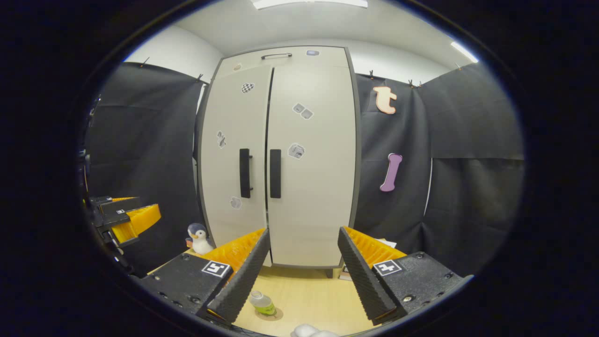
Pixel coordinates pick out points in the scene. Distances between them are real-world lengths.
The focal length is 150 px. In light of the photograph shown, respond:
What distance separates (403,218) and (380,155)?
0.58 m

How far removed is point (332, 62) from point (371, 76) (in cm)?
81.1

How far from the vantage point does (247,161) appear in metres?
0.38

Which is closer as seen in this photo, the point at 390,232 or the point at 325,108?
the point at 325,108

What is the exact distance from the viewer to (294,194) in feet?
1.33

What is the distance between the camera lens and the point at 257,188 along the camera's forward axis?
1.316ft

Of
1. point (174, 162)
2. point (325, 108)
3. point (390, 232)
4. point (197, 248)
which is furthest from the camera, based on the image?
point (390, 232)

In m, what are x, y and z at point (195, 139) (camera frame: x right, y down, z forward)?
(-0.819, -0.293, 0.933)

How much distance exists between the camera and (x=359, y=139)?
39.0 centimetres

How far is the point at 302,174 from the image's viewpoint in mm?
400

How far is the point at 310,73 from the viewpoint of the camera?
374 millimetres

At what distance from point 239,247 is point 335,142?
35.9cm

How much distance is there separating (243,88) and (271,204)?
42.1 cm

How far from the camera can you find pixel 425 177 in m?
0.82

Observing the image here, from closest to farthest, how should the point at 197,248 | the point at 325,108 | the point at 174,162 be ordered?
the point at 325,108 → the point at 197,248 → the point at 174,162

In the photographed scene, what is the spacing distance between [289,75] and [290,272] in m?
0.89

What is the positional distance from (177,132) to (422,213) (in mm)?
1968

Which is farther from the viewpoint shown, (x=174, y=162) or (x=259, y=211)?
(x=174, y=162)

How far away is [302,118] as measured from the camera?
1.265 feet

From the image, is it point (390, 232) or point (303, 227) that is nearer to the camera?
point (303, 227)

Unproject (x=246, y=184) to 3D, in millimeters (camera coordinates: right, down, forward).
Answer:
(-145, 37, 387)

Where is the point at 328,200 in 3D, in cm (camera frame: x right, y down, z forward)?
(7.8, 8.8, 40.5)

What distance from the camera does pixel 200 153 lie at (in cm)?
41.6
